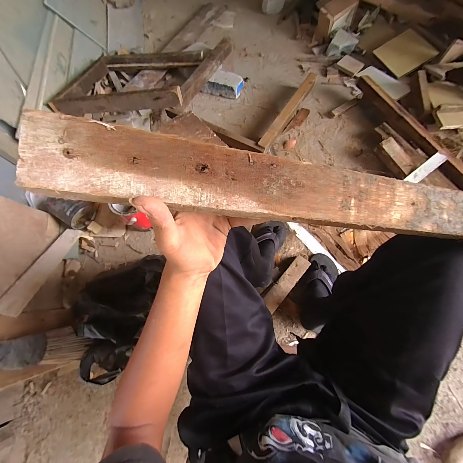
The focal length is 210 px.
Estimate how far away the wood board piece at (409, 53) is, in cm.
106.3
